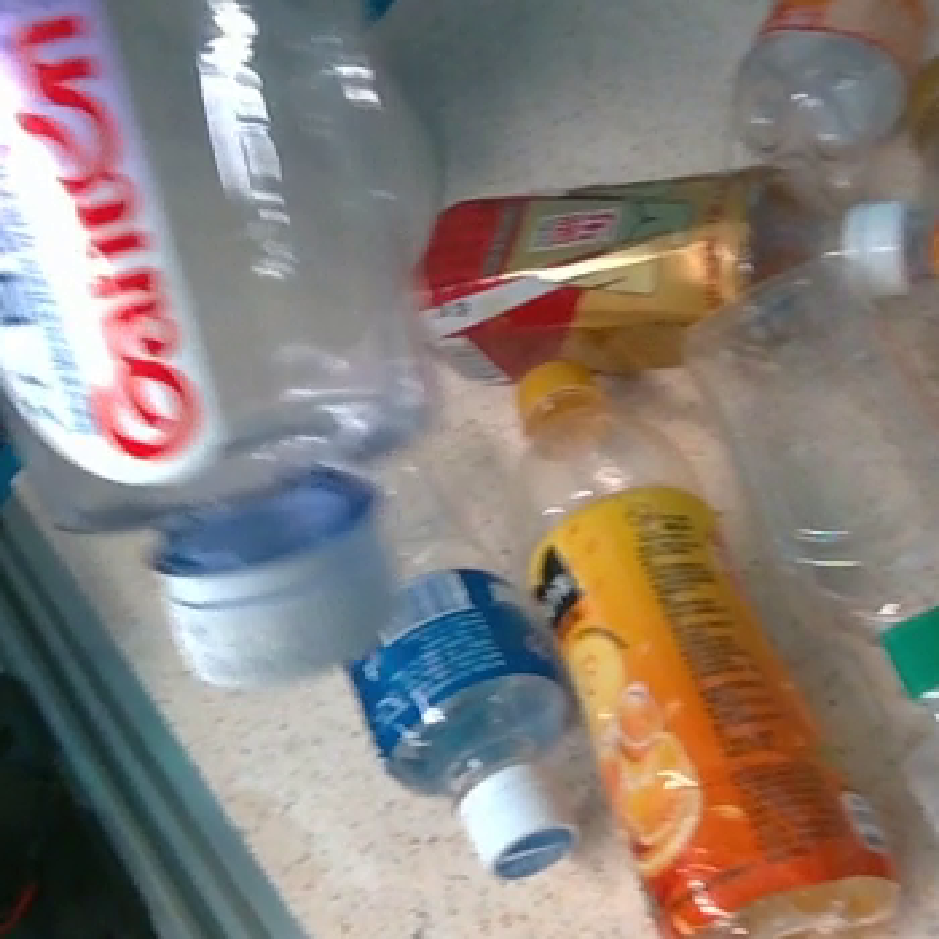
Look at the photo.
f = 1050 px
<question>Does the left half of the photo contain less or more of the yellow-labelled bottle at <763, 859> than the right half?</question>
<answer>less</answer>
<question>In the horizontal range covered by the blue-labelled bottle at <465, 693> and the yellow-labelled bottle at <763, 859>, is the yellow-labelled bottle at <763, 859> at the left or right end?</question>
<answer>right</answer>
